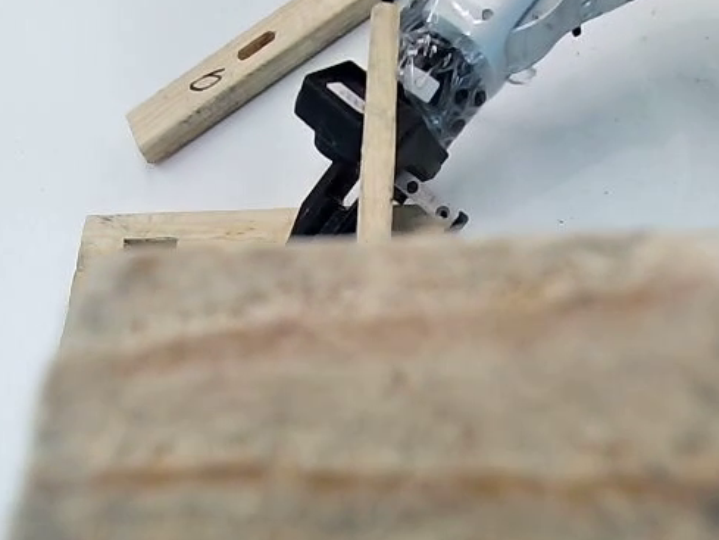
> What's the range from the camera to the surface at 6,228?
A) 20.5 centimeters B) 30.6 centimeters
B)
> From this vantage point, how far off is the surface at 310,412?
A) 12.3 centimeters B) 7.5 centimeters
B)
> The surface at 300,58 is how far from the camera?
A) 32.6 centimeters B) 46.3 centimeters C) 65.7 centimeters
A)
> What's the distance to the surface at 360,468 from the camera position?
A) 4.3 centimeters B) 6.4 centimeters
B)
> Any idea how far the surface at 30,124 is from the surface at 360,468?
A) 13.6 centimeters B) 19.3 centimeters C) 38.5 centimeters D) 27.2 centimeters
C)
> What's the depth to the surface at 30,124?
A) 33.3 centimeters B) 53.1 centimeters
A)
> The surface at 244,521 is how far from the camera?
A) 9.6 centimeters B) 6.2 centimeters
B)
